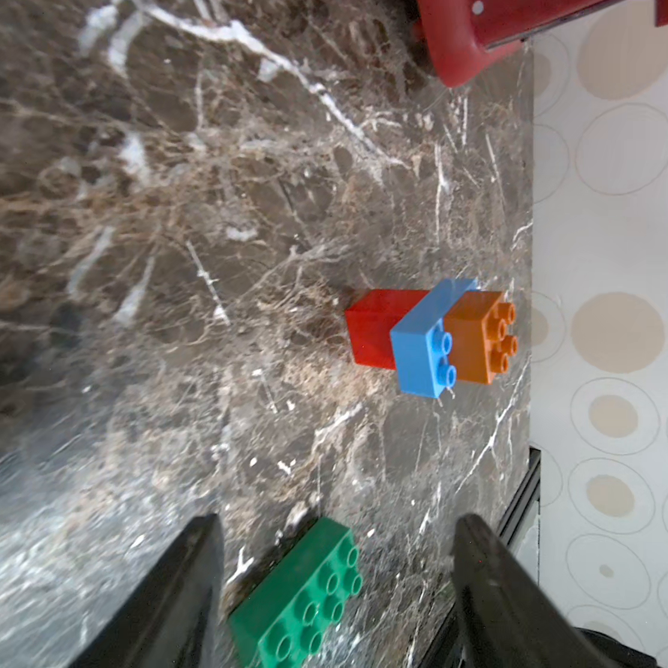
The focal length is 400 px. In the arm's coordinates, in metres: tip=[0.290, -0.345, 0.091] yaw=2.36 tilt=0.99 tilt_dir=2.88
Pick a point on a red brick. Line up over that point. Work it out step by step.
Red brick: pixel (378, 328)
Going straight down, the gripper lands at: (156, 456)
Error right in the picture ≈ 0.110 m
Error up in the picture ≈ 0.036 m
Picture right, in the arm's axes = (cos(yaw), sin(yaw)) = (cos(2.36), sin(2.36)) = (-0.710, 0.704)
Picture up, in the arm's axes = (-sin(yaw), cos(yaw)) = (-0.704, -0.710)
Move = error right * picture right + error up * picture up = 0.110 * (-0.710, 0.704) + 0.036 * (-0.704, -0.710) = (-0.103, 0.052) m
New position = tip + move = (0.290, -0.345) + (-0.103, 0.052) = (0.187, -0.293) m
Distance to move = sqrt((-0.103)^2 + 0.052^2) = 0.115 m
Lined up before moving (within 0.02 m)? 0.115 >= 0.02, so no
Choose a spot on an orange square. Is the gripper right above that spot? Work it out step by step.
Orange square: pixel (480, 337)
Going straight down, the gripper lands at: (156, 456)
Error right in the picture ≈ 0.108 m
Error up in the picture ≈ 0.035 m
Picture right, in the arm's axes = (cos(yaw), sin(yaw)) = (cos(2.36), sin(2.36)) = (-0.710, 0.704)
Picture up, in the arm's axes = (-sin(yaw), cos(yaw)) = (-0.704, -0.710)
Move = error right * picture right + error up * picture up = 0.108 * (-0.710, 0.704) + 0.035 * (-0.704, -0.710) = (-0.101, 0.051) m
New position = tip + move = (0.290, -0.345) + (-0.101, 0.051) = (0.189, -0.294) m
Distance to move = sqrt((-0.101)^2 + 0.051^2) = 0.113 m
Lined up (within 0.02 m)? 0.113 >= 0.02, so no
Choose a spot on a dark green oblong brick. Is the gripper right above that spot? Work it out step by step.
Dark green oblong brick: pixel (300, 596)
Going straight down, the gripper lands at: (156, 456)
Error right in the picture ≈ 0.056 m
Error up in the picture ≈ -0.072 m
Picture right, in the arm's axes = (cos(yaw), sin(yaw)) = (cos(2.36), sin(2.36)) = (-0.710, 0.704)
Picture up, in the arm's axes = (-sin(yaw), cos(yaw)) = (-0.704, -0.710)
Move = error right * picture right + error up * picture up = 0.056 * (-0.710, 0.704) + (-0.072) * (-0.704, -0.710) = (0.011, 0.091) m
New position = tip + move = (0.290, -0.345) + (0.011, 0.091) = (0.301, -0.254) m
Distance to move = sqrt(0.011^2 + 0.091^2) = 0.092 m
Lined up (within 0.02 m)? 0.092 >= 0.02, so no
